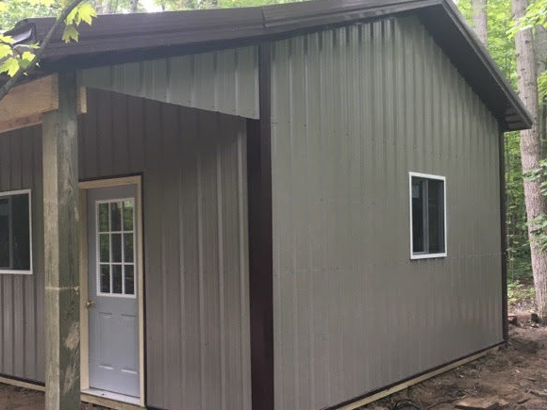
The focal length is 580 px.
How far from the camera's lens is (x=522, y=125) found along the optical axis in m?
9.21

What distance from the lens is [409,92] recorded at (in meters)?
6.88

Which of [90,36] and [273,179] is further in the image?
[273,179]

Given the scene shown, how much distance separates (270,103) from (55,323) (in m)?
2.47

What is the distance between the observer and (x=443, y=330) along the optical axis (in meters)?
7.31

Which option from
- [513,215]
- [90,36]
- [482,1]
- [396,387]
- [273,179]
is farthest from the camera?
[513,215]

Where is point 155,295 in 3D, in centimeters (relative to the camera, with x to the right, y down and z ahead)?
(-107, 82, 519)

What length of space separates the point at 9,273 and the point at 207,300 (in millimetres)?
3128

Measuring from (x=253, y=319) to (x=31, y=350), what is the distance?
125 inches

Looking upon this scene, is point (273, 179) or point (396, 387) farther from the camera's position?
point (396, 387)

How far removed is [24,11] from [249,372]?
14.7 m

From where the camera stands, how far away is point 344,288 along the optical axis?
18.2ft

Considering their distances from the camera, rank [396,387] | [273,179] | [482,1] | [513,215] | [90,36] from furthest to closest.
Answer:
[513,215] > [482,1] > [396,387] > [273,179] > [90,36]

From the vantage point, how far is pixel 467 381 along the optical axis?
23.2ft

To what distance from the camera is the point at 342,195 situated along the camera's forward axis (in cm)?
561

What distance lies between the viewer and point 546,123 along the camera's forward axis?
1555 centimetres

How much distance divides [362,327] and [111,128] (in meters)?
3.14

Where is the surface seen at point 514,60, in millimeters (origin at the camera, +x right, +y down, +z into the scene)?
(7107, -4251, 17885)

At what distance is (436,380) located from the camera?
6.97 metres

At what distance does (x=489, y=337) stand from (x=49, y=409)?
6.95 meters

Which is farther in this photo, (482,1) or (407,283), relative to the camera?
(482,1)

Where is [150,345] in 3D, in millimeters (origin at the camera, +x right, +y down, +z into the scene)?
(-1124, 1283, 5201)

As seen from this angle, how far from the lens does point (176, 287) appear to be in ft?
16.5
